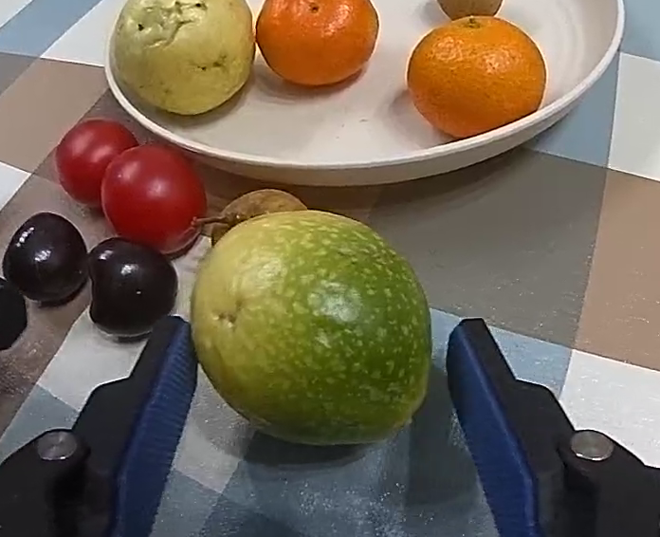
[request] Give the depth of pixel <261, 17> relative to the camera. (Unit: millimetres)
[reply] 180 millimetres.
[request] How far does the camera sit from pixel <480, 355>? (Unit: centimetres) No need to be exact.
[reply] 11 centimetres.
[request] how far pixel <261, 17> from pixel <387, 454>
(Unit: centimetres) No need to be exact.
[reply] 14 centimetres.
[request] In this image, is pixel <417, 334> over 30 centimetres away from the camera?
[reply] Nope.
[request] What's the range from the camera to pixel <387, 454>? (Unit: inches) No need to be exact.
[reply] 5 inches.
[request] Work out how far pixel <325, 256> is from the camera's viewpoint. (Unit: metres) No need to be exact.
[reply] 0.11 metres.
